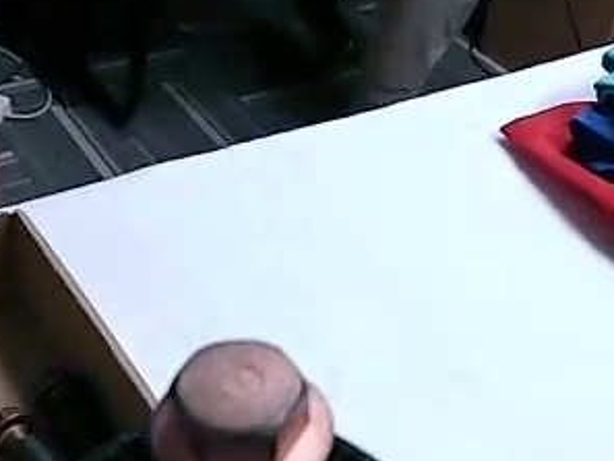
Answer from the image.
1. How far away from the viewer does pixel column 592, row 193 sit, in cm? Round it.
50 centimetres or so.
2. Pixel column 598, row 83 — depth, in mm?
Looks like 550 millimetres.
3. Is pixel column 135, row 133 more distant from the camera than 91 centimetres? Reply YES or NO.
YES.
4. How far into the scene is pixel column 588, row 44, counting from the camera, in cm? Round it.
I'd say 201 centimetres.
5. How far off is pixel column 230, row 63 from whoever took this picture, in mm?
That's 2067 millimetres.
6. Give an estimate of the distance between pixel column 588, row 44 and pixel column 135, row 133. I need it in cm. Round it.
The distance is about 96 centimetres.
